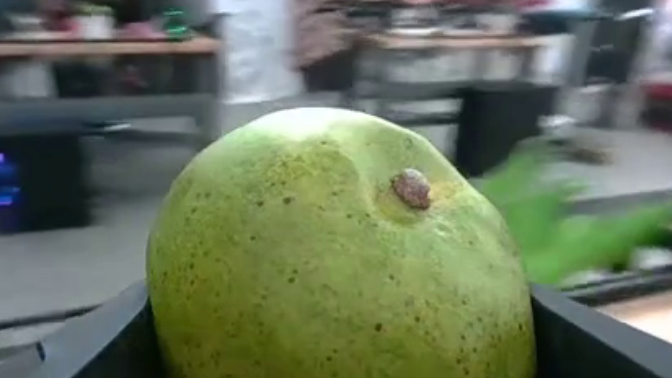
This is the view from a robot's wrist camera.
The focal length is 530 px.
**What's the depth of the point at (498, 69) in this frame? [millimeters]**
The depth of the point at (498, 69) is 3952 mm.

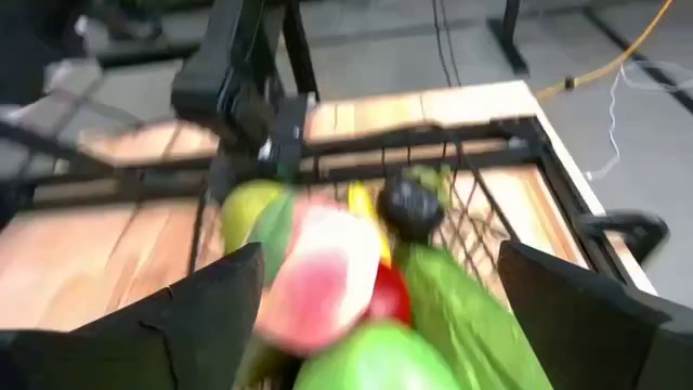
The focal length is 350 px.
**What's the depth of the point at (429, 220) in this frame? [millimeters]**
The depth of the point at (429, 220) is 292 mm.

